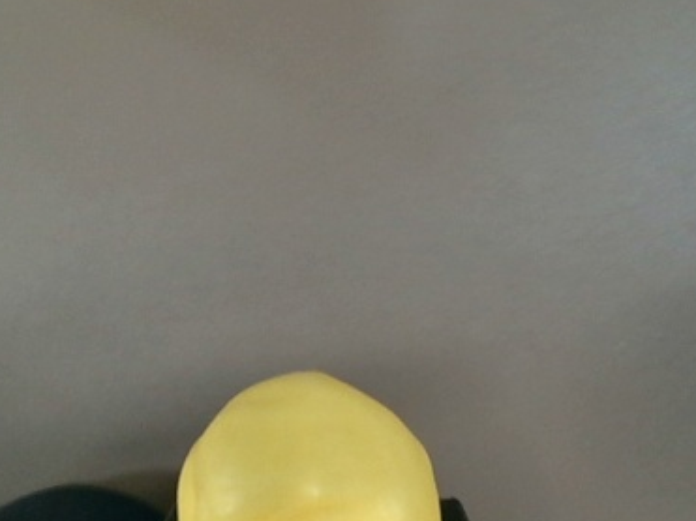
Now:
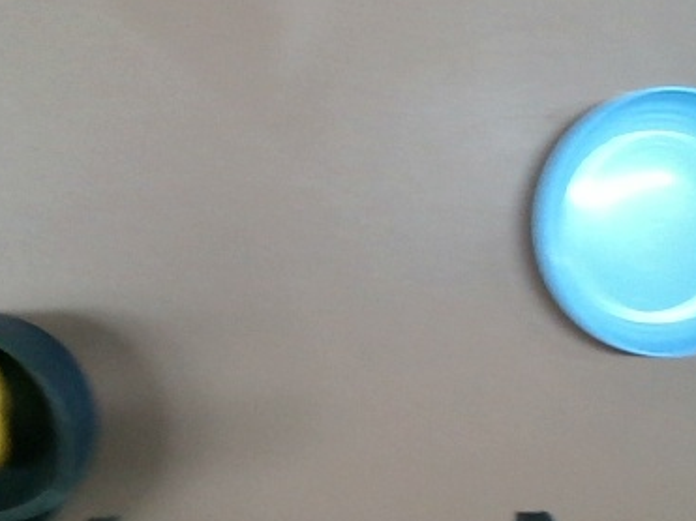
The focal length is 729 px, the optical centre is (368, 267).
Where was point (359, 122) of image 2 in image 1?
[540, 114]
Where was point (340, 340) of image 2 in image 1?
[575, 454]
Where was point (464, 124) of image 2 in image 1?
out of view
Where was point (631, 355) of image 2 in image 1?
out of view
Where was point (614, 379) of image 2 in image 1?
out of view
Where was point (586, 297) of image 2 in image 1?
out of view
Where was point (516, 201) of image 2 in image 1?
out of view
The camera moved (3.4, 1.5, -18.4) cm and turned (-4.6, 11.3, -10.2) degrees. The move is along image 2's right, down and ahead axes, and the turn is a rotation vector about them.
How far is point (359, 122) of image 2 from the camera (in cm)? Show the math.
In image 1: (540, 114)
Lens distortion: small
Corrected for the turn = (540, 114) rotated by (4.6, -11.3, 10.2) degrees = (425, 78)
Disparity in x = 425 − 359 = 66 px
Pixels from centre = 425 − 368 = 57 px
Depth = (focal length × move right − pixels from centre × move ahead) ÷ disparity = (729 × 3.4 − 57 × (-18.4)) ÷ 66 = (2478.6 − (-1048.8)) ÷ 66 = 3527.4 ÷ 66 = 53.4 cm
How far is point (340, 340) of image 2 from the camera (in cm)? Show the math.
In image 1: (575, 454)
Lens distortion: small
Corrected for the turn = (575, 454) rotated by (4.6, -11.3, 10.2) degrees = (395, 408)
Disparity in y = 408 − 340 = 68 px
Pixels from centre = 408 − 267 = 141 px
Depth = (focal length × move down − pixels from centre × move ahead) ÷ disparity = (729 × 1.5 − 141 × (-18.4)) ÷ 68 = (1093.5 − (-2594.4)) ÷ 68 = 3687.9 ÷ 68 = 54.2 cm
